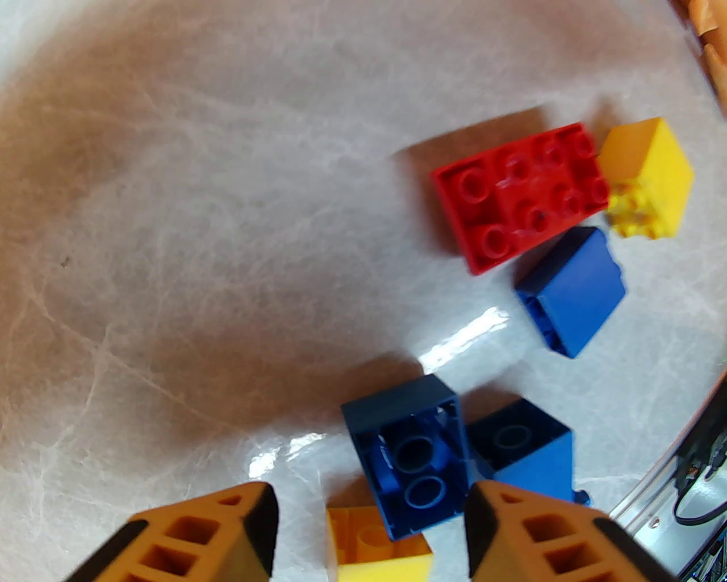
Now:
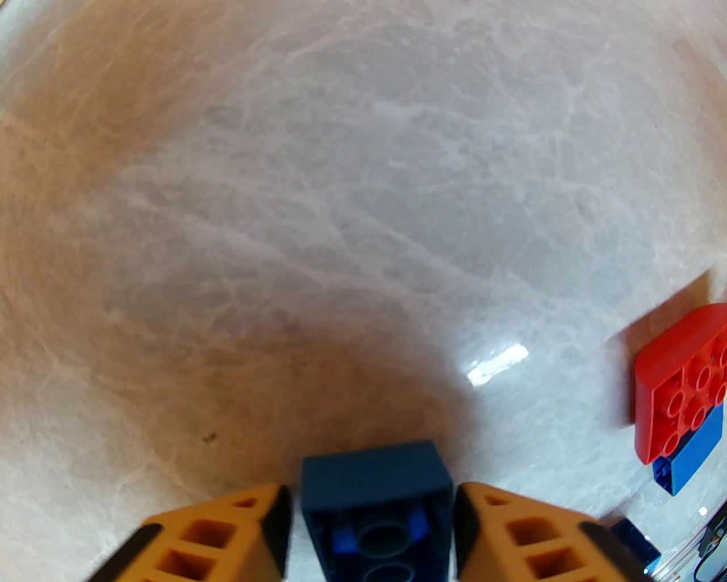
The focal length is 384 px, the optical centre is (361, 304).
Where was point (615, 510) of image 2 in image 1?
[499, 381]
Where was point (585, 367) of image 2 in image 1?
[372, 178]
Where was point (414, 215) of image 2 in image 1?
[197, 77]
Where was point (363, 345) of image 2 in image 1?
[161, 166]
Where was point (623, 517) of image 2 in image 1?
[520, 396]
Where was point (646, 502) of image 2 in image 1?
[548, 379]
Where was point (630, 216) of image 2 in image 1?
[403, 55]
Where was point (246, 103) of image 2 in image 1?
[108, 40]
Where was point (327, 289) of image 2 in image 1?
[140, 132]
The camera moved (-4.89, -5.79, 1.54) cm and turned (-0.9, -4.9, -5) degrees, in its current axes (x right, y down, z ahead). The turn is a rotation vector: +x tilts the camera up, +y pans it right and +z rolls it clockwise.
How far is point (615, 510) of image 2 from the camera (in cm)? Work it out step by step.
Match in image 1: (499, 381)
Lens distortion: too large to triangulate
Estimated depth ≈ 11.5 cm
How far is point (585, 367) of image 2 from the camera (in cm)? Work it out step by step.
Match in image 1: (372, 178)
Lens distortion: too large to triangulate
Estimated depth ≈ 9.6 cm
